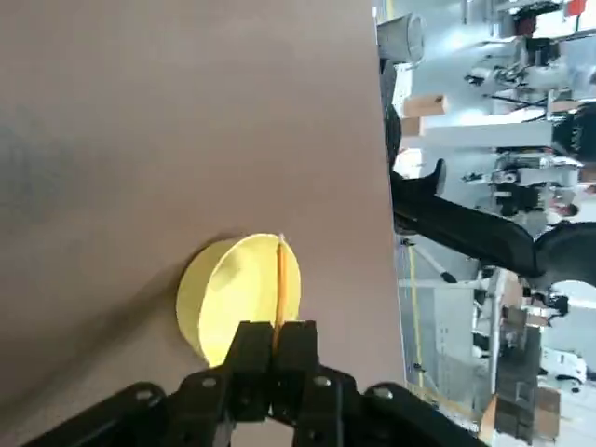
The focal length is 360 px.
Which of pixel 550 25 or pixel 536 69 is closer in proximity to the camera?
pixel 536 69

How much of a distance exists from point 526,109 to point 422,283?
384.5 centimetres

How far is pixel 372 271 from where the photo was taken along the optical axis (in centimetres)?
58.4

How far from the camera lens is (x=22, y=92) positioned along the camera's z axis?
0.629 ft

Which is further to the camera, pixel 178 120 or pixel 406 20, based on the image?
pixel 406 20

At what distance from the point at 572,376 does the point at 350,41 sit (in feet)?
14.062

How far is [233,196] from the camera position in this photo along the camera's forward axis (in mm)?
321

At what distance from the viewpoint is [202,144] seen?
0.952 ft

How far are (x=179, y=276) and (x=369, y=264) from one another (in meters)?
0.354

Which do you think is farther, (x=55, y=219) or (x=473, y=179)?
(x=473, y=179)

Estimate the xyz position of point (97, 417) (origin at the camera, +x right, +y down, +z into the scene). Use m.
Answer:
(-0.049, 0.046, 0.086)

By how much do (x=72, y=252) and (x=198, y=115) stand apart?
136 millimetres

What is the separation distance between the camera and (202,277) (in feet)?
0.846

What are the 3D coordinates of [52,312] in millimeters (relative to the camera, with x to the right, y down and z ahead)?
(-148, 51, 212)

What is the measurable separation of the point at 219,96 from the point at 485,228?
64.7 cm

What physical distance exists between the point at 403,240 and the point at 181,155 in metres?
2.615

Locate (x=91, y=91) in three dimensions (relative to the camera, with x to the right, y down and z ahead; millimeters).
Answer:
(-129, -83, 219)

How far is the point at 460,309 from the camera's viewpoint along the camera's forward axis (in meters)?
2.364

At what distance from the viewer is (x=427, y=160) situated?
2594 mm

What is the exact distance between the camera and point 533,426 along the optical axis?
237.8 centimetres

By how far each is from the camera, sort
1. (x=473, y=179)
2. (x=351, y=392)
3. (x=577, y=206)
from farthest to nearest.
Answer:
(x=577, y=206) → (x=473, y=179) → (x=351, y=392)

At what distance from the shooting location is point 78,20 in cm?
21.0

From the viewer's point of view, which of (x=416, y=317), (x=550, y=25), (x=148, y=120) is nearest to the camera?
(x=148, y=120)
